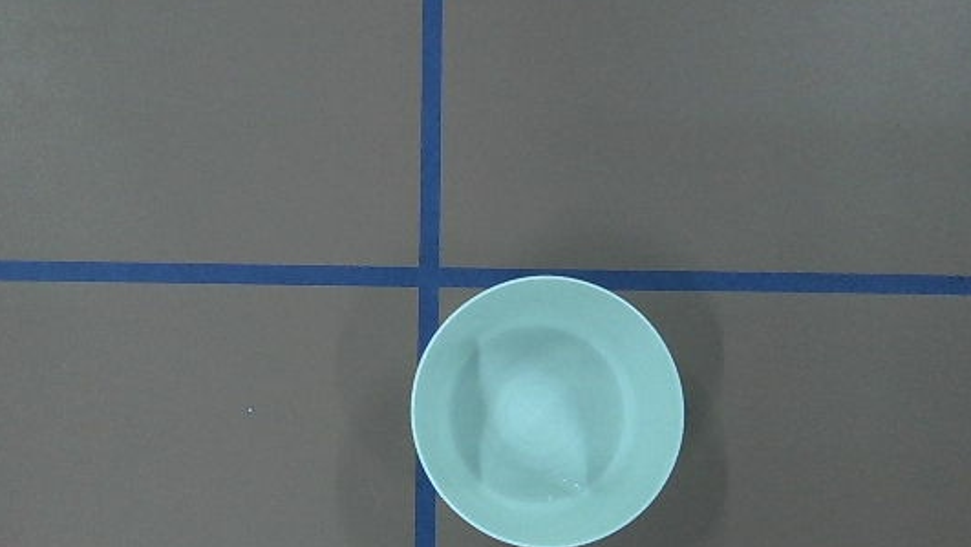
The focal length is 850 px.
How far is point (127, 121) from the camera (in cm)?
42.7
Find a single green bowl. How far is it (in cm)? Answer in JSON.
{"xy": [547, 410], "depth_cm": 41.6}
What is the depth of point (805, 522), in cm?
41.7
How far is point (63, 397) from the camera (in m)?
0.42
